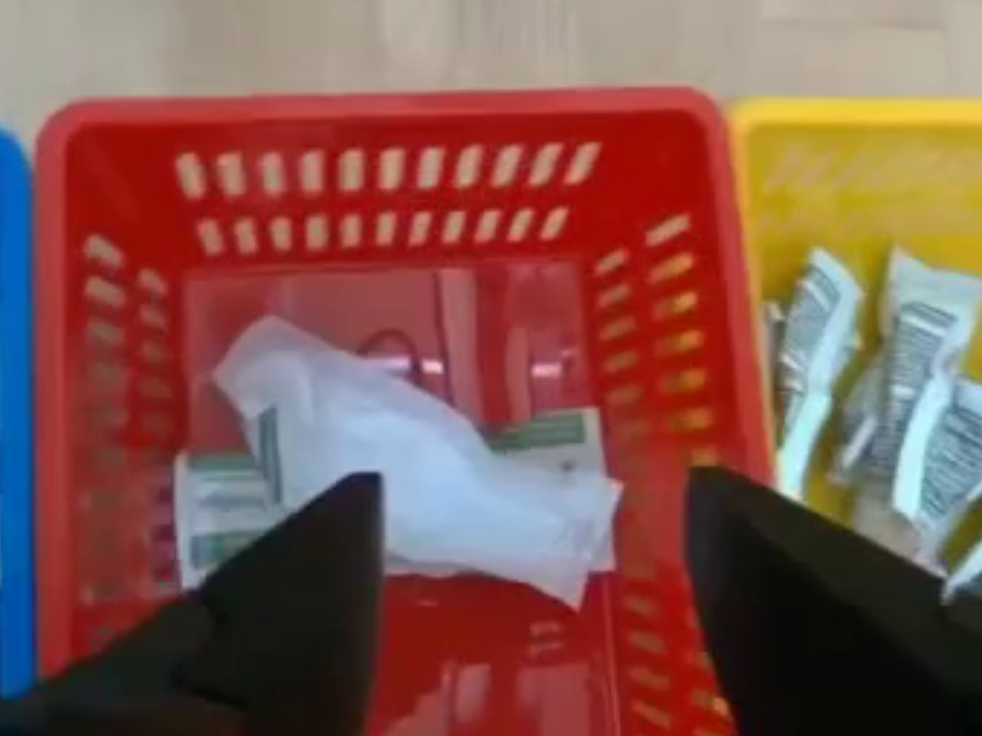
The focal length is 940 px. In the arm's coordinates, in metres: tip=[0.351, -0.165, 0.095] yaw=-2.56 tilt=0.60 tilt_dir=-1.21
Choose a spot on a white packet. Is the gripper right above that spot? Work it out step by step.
White packet: at (415, 482)
Going straight down, the gripper lands at: (441, 526)
Error right in the image ≈ -0.004 m
Error up in the image ≈ 0.008 m
Image right, in the arm's axes = (cos(yaw), sin(yaw)) = (cos(-2.56), sin(-2.56)) = (-0.836, -0.549)
Image up, in the arm's axes = (-sin(yaw), cos(yaw)) = (0.549, -0.836)
Move = error right · image right + error up · image up = -0.004 · (-0.836, -0.549) + 0.008 · (0.549, -0.836) = (0.008, -0.004) m
Target = tip + move = (0.351, -0.165) + (0.008, -0.004) = (0.359, -0.169) m
Distance to move = √(0.008² + (-0.004)²) = 0.009 m
Lined up (within 0.02 m)? 0.009 < 0.02, so yes
